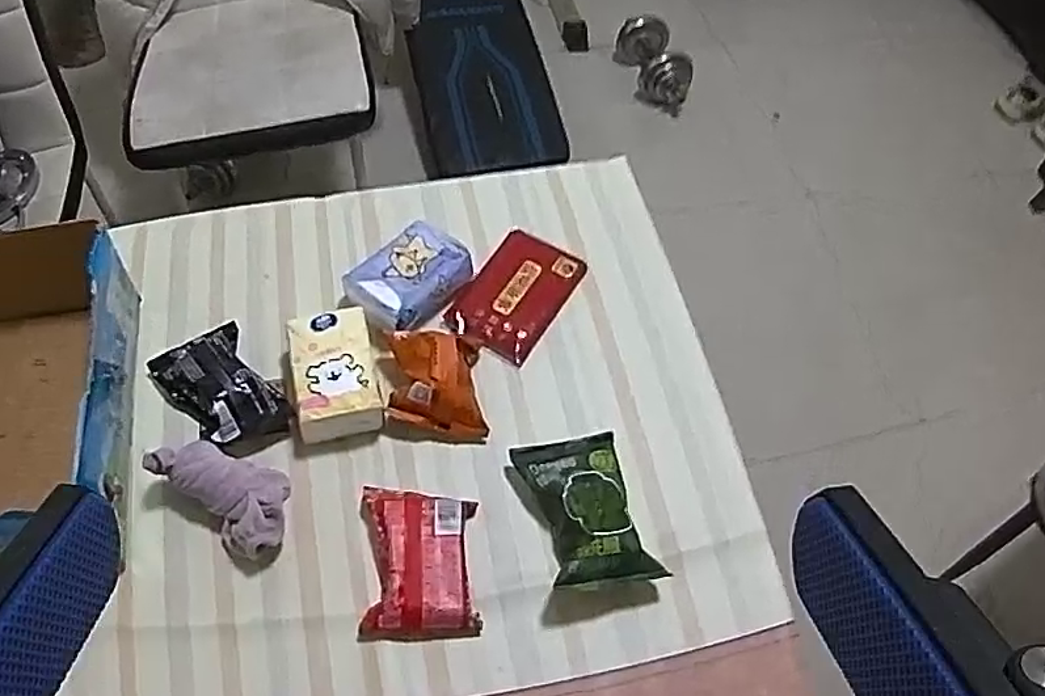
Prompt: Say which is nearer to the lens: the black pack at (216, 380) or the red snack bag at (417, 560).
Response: red snack bag

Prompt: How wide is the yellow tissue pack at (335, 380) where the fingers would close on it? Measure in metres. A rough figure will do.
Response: 0.07

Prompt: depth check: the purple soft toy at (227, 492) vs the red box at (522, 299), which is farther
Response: red box

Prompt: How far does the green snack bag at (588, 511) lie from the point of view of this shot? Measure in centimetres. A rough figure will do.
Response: 53

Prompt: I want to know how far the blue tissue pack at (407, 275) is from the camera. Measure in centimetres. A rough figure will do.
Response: 67

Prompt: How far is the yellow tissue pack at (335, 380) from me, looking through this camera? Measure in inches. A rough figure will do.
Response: 23

